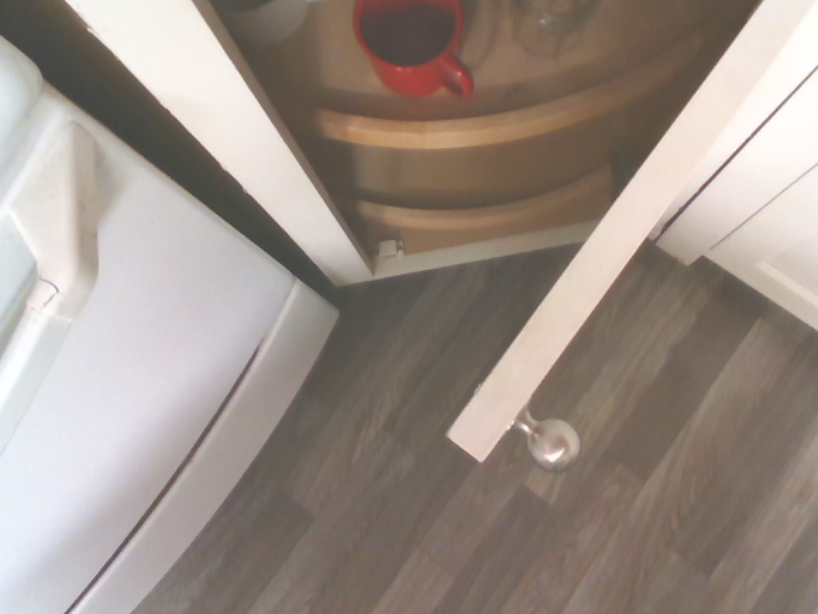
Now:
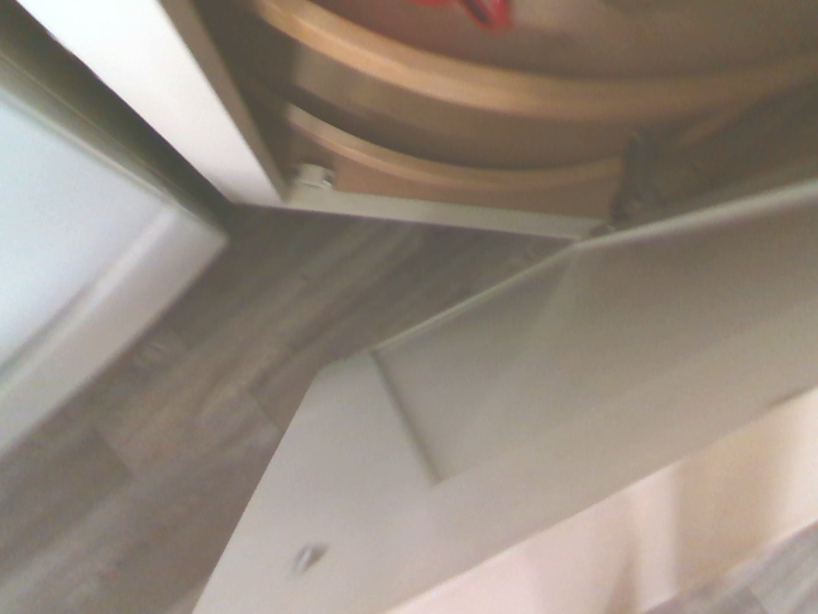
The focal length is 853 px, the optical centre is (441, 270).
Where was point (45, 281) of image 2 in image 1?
[232, 342]
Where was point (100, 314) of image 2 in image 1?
[268, 371]
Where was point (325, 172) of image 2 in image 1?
[396, 244]
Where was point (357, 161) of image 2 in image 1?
[417, 228]
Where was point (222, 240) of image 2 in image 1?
[336, 315]
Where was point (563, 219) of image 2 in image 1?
[585, 228]
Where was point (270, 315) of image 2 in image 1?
[385, 367]
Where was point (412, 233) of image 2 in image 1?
[476, 275]
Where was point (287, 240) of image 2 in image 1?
[383, 307]
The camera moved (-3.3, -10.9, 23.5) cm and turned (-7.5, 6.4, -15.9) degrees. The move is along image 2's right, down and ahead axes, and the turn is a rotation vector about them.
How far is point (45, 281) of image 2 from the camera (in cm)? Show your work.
In image 1: (232, 342)
Lens distortion: small
Without the rotation = (232, 342) rotated by (7.5, -6.4, 15.9) degrees = (132, 156)
Parallax in y = 156 − 281 = -125 px
Pixels from centre = 156 − 270 = -114 px
Depth = (focal length × move down − pixels from centre × move ahead) / parallax = (853 × (-10.9) − (-114) × 23.5) / (-125) = (-9297.7 − (-2679)) / (-125) = -6618.7 / (-125) = 52.9 cm
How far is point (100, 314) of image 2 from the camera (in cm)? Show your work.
In image 1: (268, 371)
Lens distortion: small
Without the rotation = (268, 371) rotated by (7.5, -6.4, 15.9) degrees = (162, 196)
Parallax in y = 196 − 314 = -118 px
Pixels from centre = 196 − 270 = -74 px
Depth = (focal length × move down − pixels from centre × move ahead) / parallax = (853 × (-10.9) − (-74) × 23.5) / (-118) = (-9297.7 − (-1739)) / (-118) = -7558.7 / (-118) = 64.1 cm
